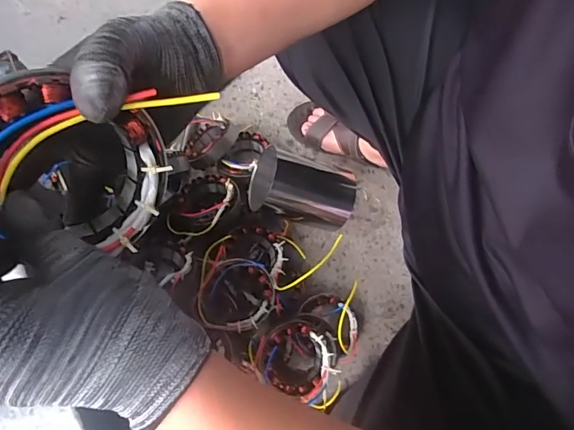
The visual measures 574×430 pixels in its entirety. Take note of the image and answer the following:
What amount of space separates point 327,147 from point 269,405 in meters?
0.69

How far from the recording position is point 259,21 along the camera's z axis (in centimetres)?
32.9

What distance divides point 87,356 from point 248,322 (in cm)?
50.8

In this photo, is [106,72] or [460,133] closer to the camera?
[106,72]

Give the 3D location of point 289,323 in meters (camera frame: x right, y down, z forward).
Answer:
(0.004, 0.174, 0.689)

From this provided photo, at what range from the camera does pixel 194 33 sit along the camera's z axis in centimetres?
30.2

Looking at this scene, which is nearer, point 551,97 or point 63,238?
point 63,238

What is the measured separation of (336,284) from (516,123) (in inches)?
23.05

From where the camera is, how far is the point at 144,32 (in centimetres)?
25.3

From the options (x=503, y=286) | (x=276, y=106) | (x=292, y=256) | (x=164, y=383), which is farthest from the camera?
(x=276, y=106)

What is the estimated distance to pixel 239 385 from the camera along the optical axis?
0.24m

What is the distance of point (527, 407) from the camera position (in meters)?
0.36

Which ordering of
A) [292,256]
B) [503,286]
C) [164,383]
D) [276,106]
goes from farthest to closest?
1. [276,106]
2. [292,256]
3. [503,286]
4. [164,383]

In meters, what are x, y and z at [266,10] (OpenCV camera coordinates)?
(-0.015, -0.156, 0.328)

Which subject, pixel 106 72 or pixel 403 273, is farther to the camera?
pixel 403 273

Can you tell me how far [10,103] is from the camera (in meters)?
0.23

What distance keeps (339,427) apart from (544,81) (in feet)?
0.80

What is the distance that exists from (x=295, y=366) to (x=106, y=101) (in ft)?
2.16

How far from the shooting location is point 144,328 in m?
0.22

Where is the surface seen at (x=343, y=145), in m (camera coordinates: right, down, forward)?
(0.115, -0.142, 0.870)

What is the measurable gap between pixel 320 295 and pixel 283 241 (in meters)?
0.12

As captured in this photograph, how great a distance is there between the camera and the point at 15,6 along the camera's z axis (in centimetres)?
100.9

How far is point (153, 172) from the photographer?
268 millimetres
